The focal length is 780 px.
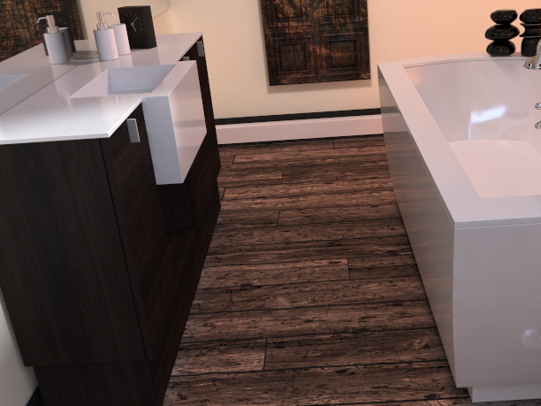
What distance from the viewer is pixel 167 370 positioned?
243 cm

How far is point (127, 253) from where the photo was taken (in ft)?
6.68

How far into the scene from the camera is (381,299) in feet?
9.27

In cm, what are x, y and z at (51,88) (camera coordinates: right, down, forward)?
(-69, -36, 253)

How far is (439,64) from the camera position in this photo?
3619mm

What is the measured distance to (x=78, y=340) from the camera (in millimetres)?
2155

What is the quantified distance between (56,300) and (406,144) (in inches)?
48.5

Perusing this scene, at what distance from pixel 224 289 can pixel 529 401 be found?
4.20 feet

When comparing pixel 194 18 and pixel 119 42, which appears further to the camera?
pixel 194 18

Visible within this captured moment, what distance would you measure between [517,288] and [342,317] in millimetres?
990

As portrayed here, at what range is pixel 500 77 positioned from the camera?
3601 mm

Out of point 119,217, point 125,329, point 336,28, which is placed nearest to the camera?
point 119,217

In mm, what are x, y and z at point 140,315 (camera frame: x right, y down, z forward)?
(-347, 302, 2113)

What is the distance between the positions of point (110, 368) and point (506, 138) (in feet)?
7.26

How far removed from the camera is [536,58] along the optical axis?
1831 millimetres

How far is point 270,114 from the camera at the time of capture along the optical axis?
17.0ft

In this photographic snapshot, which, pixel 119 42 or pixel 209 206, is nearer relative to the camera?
pixel 119 42

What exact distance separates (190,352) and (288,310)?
1.35 feet

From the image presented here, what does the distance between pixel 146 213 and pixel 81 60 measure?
103 centimetres

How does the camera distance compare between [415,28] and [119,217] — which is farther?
[415,28]

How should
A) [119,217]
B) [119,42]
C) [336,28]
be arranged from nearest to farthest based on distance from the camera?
[119,217] → [119,42] → [336,28]

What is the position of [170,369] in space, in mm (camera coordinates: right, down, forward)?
(-316, 524, 2466)

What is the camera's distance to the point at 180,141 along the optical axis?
7.93 ft
